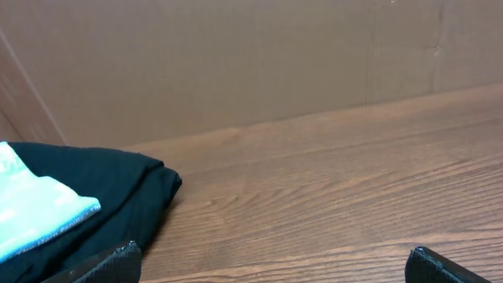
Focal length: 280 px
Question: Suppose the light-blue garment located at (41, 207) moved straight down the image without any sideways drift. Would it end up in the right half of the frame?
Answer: no

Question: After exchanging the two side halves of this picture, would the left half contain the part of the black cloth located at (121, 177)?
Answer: no

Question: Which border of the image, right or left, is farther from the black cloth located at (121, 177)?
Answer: right

